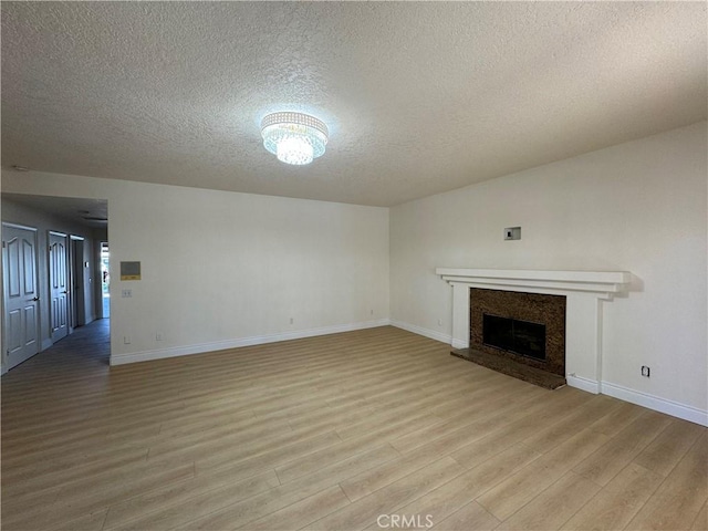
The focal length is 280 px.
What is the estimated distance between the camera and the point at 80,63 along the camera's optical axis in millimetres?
1683

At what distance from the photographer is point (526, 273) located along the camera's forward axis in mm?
3709

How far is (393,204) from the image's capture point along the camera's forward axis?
605 cm

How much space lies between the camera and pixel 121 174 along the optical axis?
384cm

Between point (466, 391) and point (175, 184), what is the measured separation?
16.5ft

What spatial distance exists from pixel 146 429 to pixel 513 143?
447 cm

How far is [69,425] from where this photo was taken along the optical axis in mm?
2586

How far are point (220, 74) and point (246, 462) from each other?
8.93 feet

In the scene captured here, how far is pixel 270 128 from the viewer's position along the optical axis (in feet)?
7.27

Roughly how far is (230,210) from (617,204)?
5339 millimetres

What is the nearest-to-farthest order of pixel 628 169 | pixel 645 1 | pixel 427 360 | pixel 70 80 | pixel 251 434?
pixel 645 1 → pixel 70 80 → pixel 251 434 → pixel 628 169 → pixel 427 360

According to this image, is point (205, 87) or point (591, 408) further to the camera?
point (591, 408)

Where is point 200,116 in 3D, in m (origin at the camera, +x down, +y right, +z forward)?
(-1.23, -1.27, 2.32)

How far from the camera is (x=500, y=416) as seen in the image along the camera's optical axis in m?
2.69

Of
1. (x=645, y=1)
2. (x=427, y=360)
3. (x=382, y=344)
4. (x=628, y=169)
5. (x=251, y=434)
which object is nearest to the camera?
(x=645, y=1)

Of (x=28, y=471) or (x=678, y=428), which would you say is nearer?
(x=28, y=471)

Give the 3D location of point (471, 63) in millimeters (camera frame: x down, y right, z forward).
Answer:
(-1227, 716, 1705)

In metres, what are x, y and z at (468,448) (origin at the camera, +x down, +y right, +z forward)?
(1.46, 0.92, 2.24)

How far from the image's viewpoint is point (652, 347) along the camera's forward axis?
2830mm

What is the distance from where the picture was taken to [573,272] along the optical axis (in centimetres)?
324

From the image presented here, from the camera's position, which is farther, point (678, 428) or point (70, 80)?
point (678, 428)

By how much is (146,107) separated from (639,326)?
5.00 meters

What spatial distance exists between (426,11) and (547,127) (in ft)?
6.11
